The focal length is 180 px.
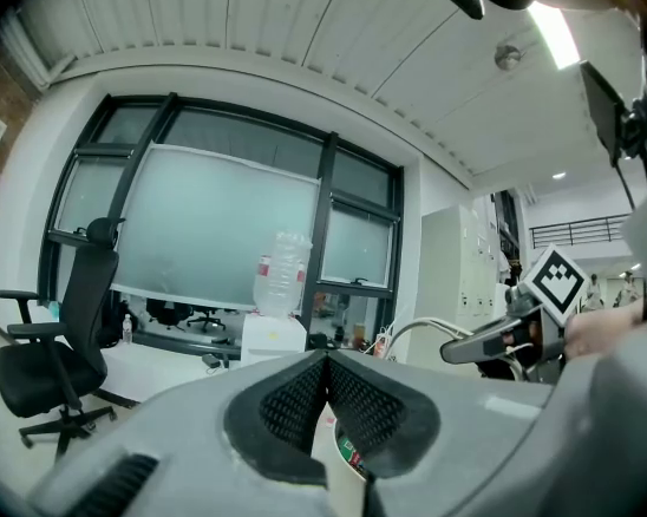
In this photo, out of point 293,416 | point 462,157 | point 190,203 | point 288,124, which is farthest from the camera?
point 462,157

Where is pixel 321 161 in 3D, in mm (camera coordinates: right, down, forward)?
(-20, -987, 1683)

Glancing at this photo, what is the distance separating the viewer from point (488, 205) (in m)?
2.56

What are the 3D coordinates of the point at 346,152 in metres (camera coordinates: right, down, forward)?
(0.257, -1.205, 1.858)

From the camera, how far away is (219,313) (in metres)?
3.09

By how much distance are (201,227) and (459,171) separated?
316.8 centimetres

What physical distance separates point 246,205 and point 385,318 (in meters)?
1.76

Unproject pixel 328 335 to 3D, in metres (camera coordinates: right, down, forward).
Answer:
(0.054, 0.811, 1.770)

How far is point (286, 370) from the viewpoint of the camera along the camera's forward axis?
73 mm

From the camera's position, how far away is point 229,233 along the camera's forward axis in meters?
1.33

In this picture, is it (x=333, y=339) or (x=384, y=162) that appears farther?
(x=384, y=162)

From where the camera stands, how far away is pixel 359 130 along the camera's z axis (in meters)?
1.59

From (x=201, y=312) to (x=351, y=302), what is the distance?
2.53 m

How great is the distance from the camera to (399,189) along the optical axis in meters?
1.98

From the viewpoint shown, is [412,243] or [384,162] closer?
[412,243]

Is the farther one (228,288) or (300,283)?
(228,288)

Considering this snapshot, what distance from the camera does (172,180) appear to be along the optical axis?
45.88 inches

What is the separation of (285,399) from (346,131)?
211.7 centimetres

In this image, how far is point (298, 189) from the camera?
1572 mm

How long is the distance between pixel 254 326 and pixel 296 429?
0.81 metres

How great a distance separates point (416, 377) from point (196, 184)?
1.74m

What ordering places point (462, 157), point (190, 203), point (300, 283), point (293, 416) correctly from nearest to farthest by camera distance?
1. point (293, 416)
2. point (300, 283)
3. point (190, 203)
4. point (462, 157)

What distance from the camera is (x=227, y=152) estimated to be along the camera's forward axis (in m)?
1.40
